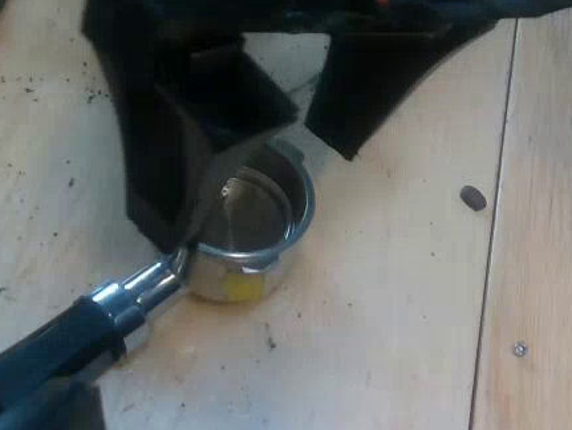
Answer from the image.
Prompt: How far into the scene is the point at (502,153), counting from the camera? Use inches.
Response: 14.6

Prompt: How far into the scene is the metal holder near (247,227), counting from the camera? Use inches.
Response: 12.6

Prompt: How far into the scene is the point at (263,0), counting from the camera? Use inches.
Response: 7.4

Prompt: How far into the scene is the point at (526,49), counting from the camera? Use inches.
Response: 16.1

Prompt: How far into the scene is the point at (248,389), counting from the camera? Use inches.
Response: 11.8

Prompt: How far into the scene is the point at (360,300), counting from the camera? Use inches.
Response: 12.8

